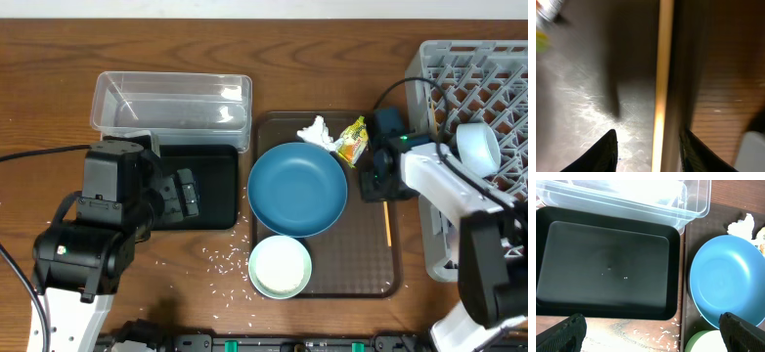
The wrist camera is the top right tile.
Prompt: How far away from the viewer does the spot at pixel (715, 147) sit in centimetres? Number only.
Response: 12.3

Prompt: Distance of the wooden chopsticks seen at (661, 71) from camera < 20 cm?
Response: Yes

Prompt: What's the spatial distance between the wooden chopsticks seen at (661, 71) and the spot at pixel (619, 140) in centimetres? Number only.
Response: 5.8

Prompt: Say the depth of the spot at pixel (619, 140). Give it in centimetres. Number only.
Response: 10.9

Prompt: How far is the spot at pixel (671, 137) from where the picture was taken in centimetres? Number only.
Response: 11.2

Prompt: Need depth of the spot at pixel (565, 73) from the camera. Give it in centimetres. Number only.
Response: 8.8

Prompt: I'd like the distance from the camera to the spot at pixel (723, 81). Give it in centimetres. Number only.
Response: 10.1

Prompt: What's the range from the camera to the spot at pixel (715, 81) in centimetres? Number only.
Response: 10.0

